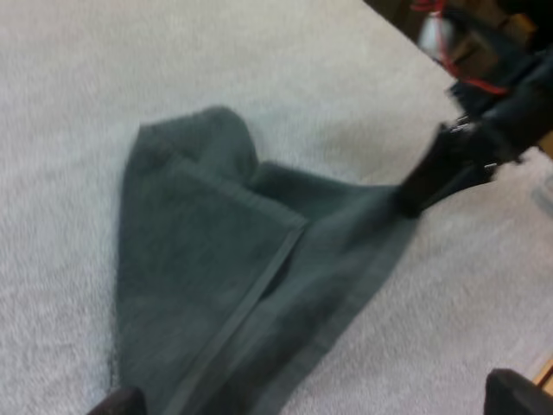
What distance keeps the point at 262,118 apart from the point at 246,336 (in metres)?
0.222

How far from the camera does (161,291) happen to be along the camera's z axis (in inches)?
14.21

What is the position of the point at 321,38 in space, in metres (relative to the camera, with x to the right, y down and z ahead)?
(0.036, -0.196, 0.582)

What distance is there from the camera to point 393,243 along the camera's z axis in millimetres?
451

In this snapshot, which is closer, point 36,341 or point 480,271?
point 36,341

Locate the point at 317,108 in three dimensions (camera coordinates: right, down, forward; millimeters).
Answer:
(28, -107, 520)

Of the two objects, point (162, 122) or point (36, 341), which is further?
point (162, 122)

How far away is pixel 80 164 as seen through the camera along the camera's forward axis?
40.6 centimetres

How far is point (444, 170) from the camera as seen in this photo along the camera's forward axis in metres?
0.365

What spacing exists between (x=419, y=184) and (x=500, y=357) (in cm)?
16.2

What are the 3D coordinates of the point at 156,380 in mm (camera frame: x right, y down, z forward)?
(-69, 86, 278)

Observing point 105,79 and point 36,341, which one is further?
point 105,79

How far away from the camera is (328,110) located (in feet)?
1.717

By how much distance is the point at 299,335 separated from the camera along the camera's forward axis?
36.6 cm

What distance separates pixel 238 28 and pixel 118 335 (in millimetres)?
346

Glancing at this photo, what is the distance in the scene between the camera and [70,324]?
0.341 m

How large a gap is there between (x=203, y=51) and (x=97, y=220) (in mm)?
216

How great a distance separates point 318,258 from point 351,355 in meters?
0.075

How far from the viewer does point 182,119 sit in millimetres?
456

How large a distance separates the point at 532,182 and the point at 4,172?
49.3cm

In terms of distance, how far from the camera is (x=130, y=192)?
399 mm
